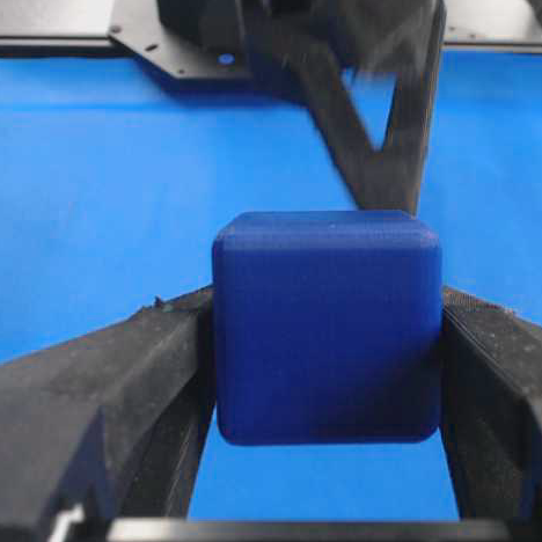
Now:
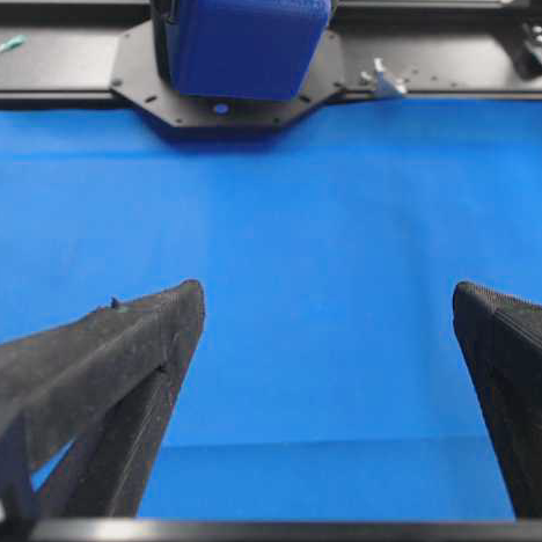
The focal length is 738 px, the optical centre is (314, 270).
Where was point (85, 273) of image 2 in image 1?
[82, 234]
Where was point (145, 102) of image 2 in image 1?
[145, 51]
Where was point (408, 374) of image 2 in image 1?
hidden
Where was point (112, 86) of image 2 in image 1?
[111, 33]
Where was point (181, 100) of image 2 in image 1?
[183, 49]
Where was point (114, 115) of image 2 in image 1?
[112, 63]
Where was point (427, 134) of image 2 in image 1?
[444, 89]
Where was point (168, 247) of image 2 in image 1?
[169, 207]
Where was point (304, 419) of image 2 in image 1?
hidden
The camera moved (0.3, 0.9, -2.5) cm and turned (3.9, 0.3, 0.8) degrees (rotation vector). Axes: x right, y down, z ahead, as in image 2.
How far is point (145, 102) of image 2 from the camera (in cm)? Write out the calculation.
In image 1: (145, 51)
Lens distortion: small
Corrected for the turn = (145, 51) rotated by (-3.9, -0.3, -0.8) degrees = (141, 107)
Disparity in y = 107 - 102 = 5 px, too small to triangulate
Depth ≈ 60.0 cm
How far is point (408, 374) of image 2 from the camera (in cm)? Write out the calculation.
In image 1: hidden, so can't triangulate
Depth ≈ 46.0 cm
